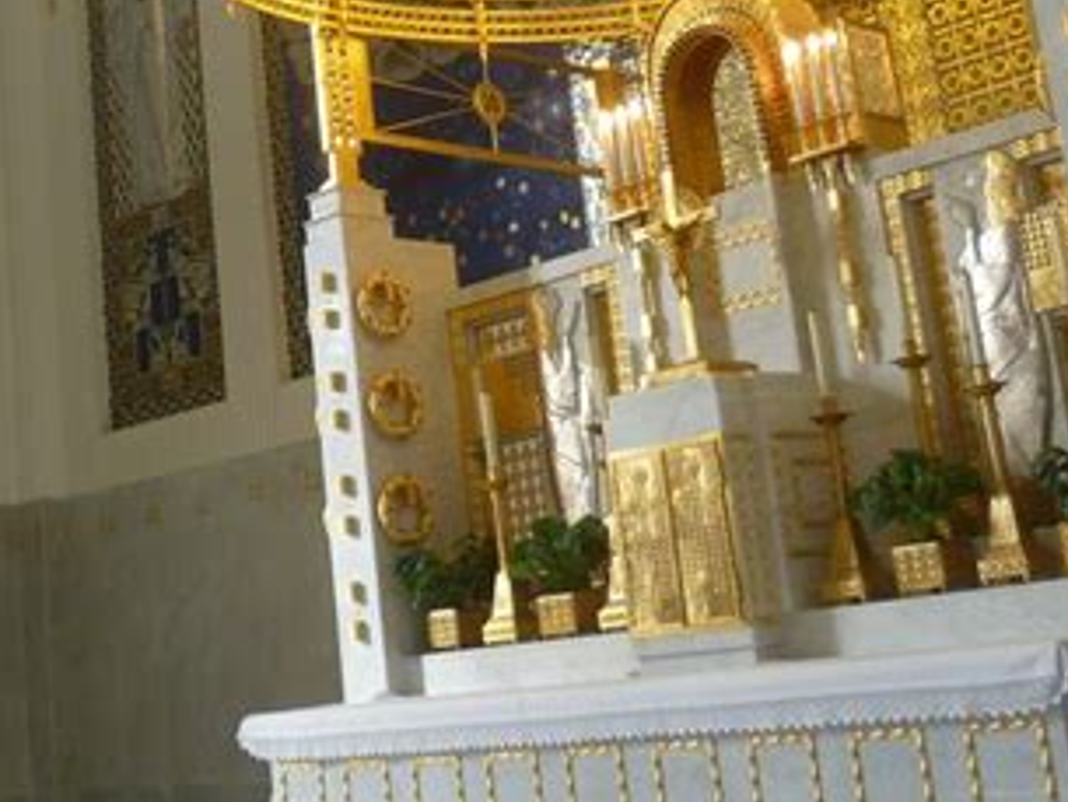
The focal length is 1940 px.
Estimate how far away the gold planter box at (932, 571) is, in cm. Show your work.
Edges: (890, 571), (976, 563)
Actual size ≈ 28.8 cm
Size in pixels = √((976 − 890)² + (571 − 563)²) = 86 px
Depth = focal length × actual size ÷ size in pixels = 1940 × 28.8 ÷ 86 = 649.7 cm
